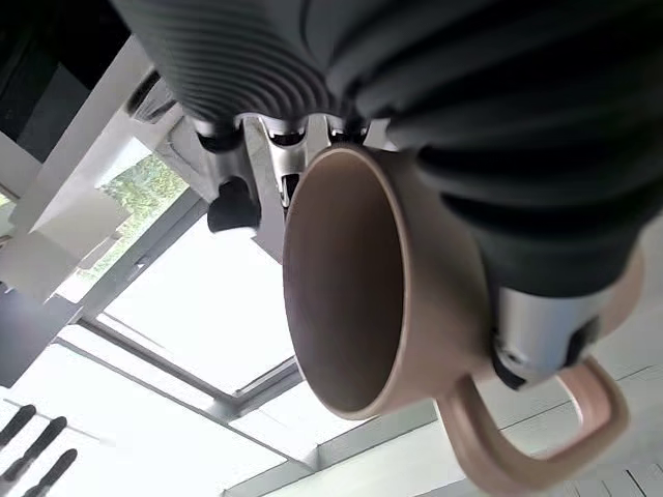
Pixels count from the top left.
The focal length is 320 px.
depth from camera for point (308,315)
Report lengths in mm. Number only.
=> 143
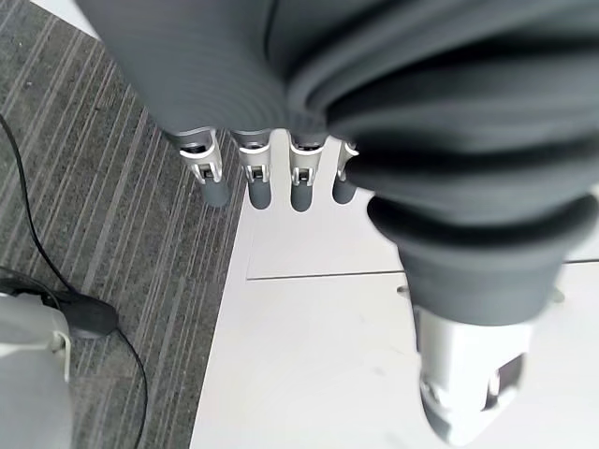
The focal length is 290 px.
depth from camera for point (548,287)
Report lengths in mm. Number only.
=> 67
